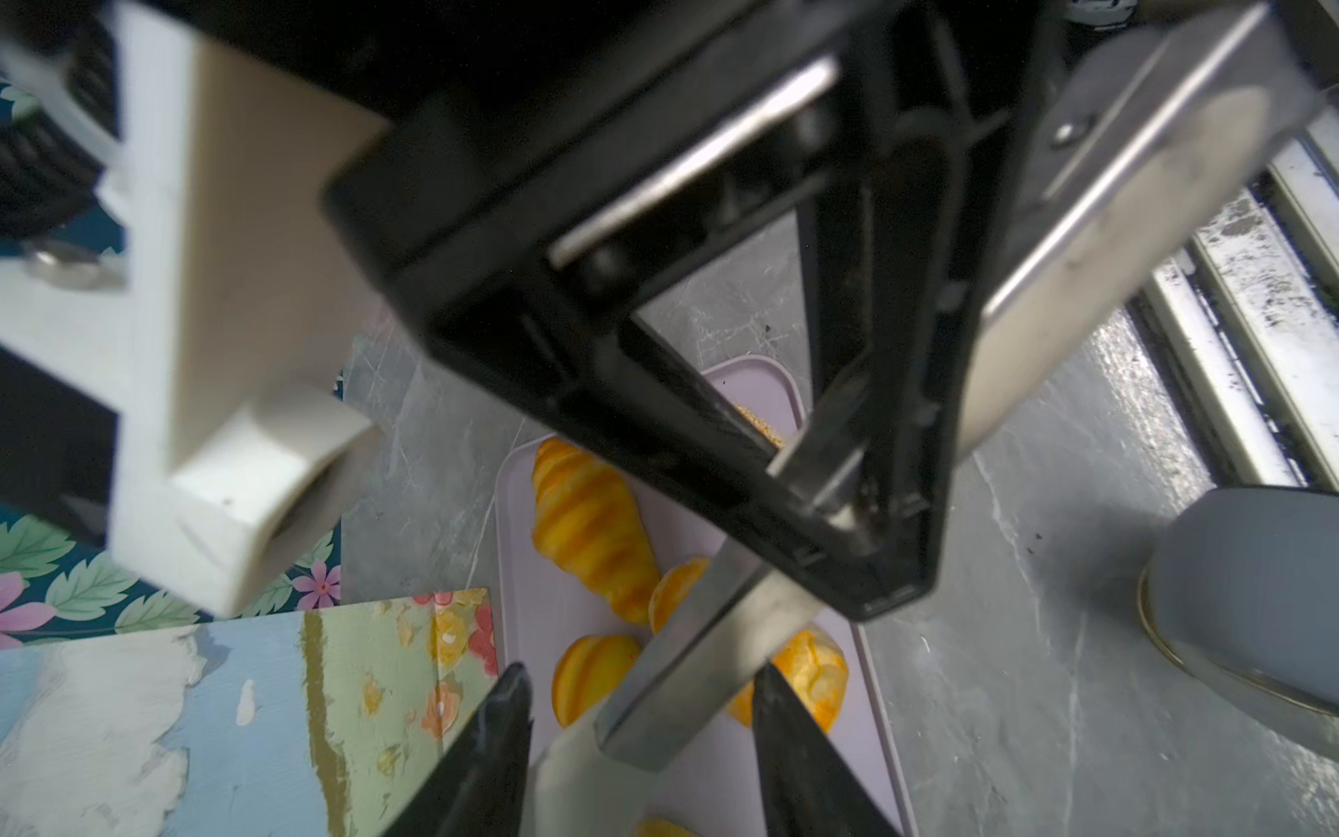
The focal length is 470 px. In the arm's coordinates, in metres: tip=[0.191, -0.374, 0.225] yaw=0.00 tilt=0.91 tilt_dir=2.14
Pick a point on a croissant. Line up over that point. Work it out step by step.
Croissant: pixel (588, 524)
Where the gripper would land: (638, 694)
Gap right in the image ≈ -0.149 m
Gap up in the image ≈ 0.045 m
Image right, in the arm's axes = (cos(yaw), sin(yaw)) = (cos(0.00), sin(0.00)) = (1.000, 0.000)
Image up, in the arm's axes = (-sin(yaw), cos(yaw)) = (0.000, 1.000)
Move = gap right × image right + gap up × image up = -0.149 × (1.000, 0.000) + 0.045 × (0.000, 1.000) = (-0.149, 0.045) m
New position = tip + move = (0.191, -0.374) + (-0.149, 0.045) = (0.042, -0.329) m
Length of the move = √((-0.149)² + 0.045²) = 0.156 m
Lined up to begin with (within 0.02 m)? 0.156 ≥ 0.02, so no
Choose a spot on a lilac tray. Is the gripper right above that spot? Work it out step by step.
Lilac tray: pixel (551, 626)
Where the gripper would land: (638, 694)
Gap right in the image ≈ -0.220 m
Gap up in the image ≈ -0.023 m (measured parallel to the ground, though from here the point appears above the landing spot)
Image right, in the arm's axes = (cos(yaw), sin(yaw)) = (cos(0.00), sin(0.00)) = (1.000, 0.000)
Image up, in the arm's axes = (-sin(yaw), cos(yaw)) = (0.000, 1.000)
Move = gap right × image right + gap up × image up = -0.220 × (1.000, 0.000) + (-0.023) × (0.000, 1.000) = (-0.220, -0.023) m
New position = tip + move = (0.191, -0.374) + (-0.220, -0.023) = (-0.029, -0.397) m
Length of the move = √((-0.220)² + (-0.023)²) = 0.221 m
Lined up (within 0.02 m)? 0.221 ≥ 0.02, so no
